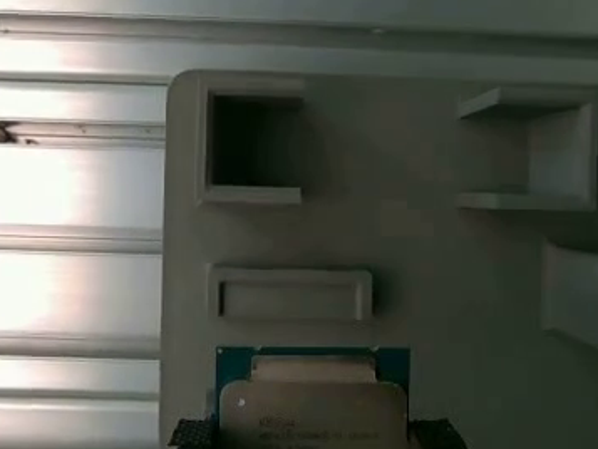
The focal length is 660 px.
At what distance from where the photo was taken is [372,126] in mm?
243

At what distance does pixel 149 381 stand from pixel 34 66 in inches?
4.94

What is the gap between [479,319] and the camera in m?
0.251

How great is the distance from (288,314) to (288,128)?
6.7 cm

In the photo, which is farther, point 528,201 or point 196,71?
point 196,71

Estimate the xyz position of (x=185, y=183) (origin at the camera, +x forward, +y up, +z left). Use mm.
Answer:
(239, 15, 41)

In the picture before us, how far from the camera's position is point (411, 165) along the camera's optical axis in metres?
0.244

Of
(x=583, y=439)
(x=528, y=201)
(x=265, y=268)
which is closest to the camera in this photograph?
(x=528, y=201)

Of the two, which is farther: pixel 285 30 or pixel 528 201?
pixel 285 30

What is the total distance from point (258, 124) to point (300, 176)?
24mm

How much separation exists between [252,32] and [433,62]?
6.9 centimetres

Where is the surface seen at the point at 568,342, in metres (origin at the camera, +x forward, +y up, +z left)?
(0.254, -0.044, -0.101)

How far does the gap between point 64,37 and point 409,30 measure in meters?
0.130

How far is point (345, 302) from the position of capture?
235mm

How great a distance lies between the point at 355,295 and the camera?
235 millimetres

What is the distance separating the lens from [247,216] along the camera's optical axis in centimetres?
24.1

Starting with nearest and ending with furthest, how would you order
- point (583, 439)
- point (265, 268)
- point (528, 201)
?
point (528, 201) → point (265, 268) → point (583, 439)

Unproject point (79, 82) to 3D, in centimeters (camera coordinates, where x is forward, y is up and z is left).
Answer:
(24.2, 5.3, 8.2)

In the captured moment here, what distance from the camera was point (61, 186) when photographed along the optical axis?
0.797 ft

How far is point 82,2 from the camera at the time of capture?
0.239m

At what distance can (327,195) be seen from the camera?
24.3cm

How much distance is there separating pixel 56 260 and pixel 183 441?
0.415 ft
